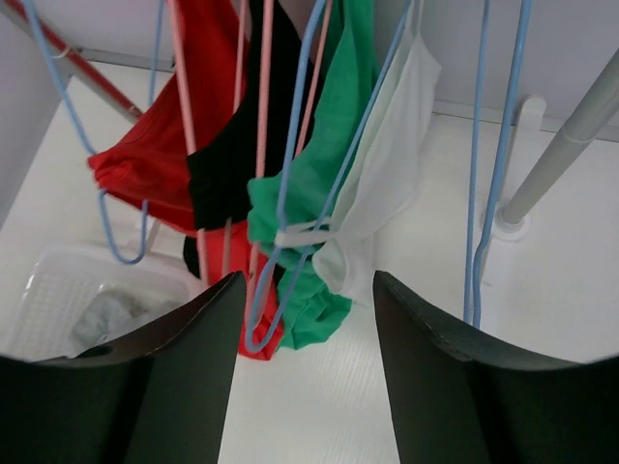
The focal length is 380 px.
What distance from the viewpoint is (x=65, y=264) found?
540 millimetres

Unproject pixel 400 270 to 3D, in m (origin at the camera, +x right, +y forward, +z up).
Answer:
(0.127, 0.529, -0.047)

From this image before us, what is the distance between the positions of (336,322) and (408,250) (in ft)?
0.473

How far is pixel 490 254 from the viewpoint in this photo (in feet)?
1.622

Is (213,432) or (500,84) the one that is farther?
(500,84)

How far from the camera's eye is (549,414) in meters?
0.045

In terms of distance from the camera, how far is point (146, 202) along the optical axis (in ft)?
1.005

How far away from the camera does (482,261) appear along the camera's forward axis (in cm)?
50.4

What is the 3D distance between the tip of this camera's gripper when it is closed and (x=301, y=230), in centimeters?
9.3

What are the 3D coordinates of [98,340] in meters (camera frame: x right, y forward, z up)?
(-0.312, 0.550, -0.153)

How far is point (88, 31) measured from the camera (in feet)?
2.277

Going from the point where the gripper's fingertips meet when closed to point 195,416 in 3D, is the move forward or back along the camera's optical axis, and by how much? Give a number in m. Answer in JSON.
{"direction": "back", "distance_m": 0.060}

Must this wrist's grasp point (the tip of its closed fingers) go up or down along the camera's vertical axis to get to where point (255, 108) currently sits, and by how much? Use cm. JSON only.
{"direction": "up", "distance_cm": 12.0}

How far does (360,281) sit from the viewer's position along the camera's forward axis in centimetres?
43.0

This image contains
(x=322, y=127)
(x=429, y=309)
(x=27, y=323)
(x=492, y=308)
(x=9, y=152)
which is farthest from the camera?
(x=9, y=152)

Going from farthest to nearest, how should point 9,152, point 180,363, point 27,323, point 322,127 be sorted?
point 9,152
point 27,323
point 322,127
point 180,363

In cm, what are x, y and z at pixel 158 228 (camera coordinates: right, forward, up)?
(-24.9, 61.4, 1.4)

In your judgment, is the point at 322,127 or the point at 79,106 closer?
the point at 322,127

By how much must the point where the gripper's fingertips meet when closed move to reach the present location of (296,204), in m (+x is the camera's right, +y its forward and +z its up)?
(-0.008, 0.115, 0.040)

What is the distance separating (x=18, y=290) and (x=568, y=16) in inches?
34.44

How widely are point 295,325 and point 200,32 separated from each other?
361 millimetres

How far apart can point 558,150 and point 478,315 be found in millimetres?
248

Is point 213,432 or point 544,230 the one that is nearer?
point 213,432

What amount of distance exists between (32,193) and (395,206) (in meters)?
0.655

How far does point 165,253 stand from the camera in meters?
0.603

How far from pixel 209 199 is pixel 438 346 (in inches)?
7.51

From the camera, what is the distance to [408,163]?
0.449 metres
